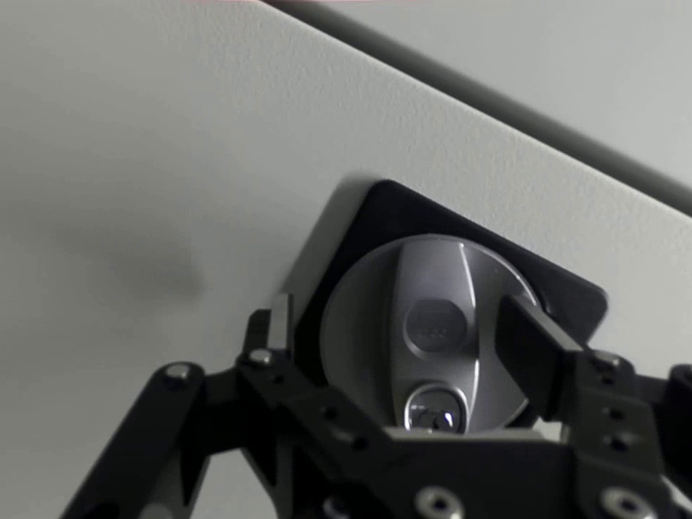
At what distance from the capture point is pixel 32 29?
163mm

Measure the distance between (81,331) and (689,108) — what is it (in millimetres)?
217

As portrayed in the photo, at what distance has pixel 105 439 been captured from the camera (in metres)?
0.180

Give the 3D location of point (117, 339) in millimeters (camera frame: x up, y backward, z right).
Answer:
(-30, -176, -84)

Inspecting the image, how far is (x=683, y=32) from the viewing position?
16.1cm

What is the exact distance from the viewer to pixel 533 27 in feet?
0.528

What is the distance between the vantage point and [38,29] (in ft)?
0.534

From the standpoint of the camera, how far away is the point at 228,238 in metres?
0.170

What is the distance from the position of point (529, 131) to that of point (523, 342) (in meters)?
0.068

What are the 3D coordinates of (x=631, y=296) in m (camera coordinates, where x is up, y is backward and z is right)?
(-0.012, -0.170, 0.092)

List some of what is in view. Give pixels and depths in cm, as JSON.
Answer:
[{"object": "key lock", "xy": [435, 413], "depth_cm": 16.5}, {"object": "cabinet handle", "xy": [432, 332], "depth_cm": 16.6}, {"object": "grey door", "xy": [62, 130], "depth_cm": 16.7}, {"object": "raised silver bar", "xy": [432, 267], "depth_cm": 16.5}, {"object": "black plate", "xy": [393, 217], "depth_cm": 16.5}]

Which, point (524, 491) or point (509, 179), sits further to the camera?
point (509, 179)

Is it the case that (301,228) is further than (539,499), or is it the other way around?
(301,228)

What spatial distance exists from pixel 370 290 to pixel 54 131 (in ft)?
0.410

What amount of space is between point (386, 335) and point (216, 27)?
0.118 metres

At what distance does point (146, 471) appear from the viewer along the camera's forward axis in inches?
3.23

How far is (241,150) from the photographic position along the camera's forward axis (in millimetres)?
167

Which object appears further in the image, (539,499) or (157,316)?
(157,316)
